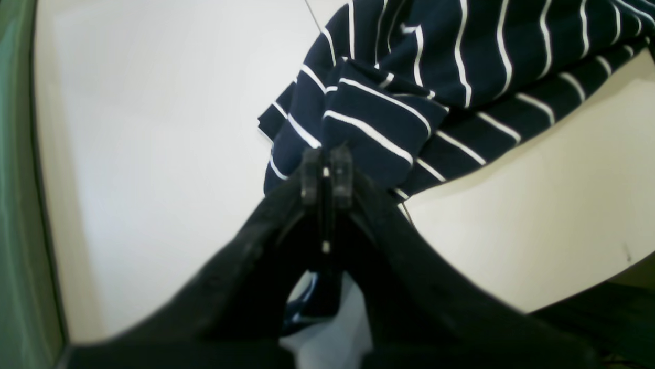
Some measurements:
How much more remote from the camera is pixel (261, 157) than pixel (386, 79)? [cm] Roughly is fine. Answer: 4 cm
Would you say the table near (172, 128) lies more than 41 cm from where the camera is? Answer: No
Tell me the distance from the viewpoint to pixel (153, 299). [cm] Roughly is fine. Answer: 24 cm
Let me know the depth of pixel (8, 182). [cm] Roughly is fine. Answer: 28 cm
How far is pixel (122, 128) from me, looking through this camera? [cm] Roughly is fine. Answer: 28 cm
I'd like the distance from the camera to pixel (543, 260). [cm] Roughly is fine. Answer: 20 cm
